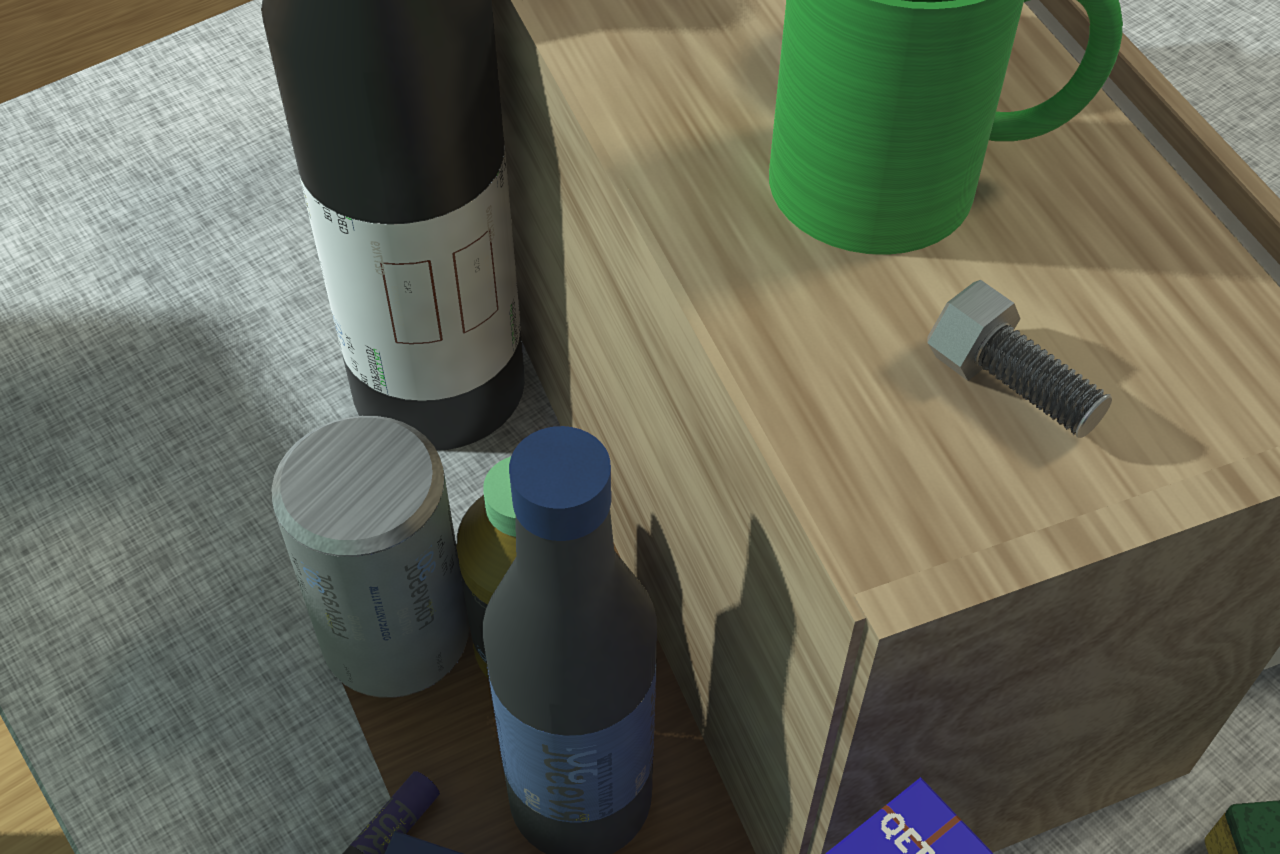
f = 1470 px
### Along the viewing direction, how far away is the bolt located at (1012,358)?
Roughly 43.6 centimetres

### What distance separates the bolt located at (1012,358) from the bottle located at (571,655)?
Roughly 16.8 centimetres

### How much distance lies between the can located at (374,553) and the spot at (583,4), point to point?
Roughly 22.5 centimetres

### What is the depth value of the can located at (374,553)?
Roughly 54.8 centimetres

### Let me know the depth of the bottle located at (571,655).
Roughly 47.6 centimetres

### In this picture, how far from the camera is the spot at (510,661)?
Roughly 48.7 centimetres

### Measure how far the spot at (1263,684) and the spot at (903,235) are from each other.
Roughly 30.8 centimetres

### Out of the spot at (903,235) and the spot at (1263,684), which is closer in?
The spot at (903,235)

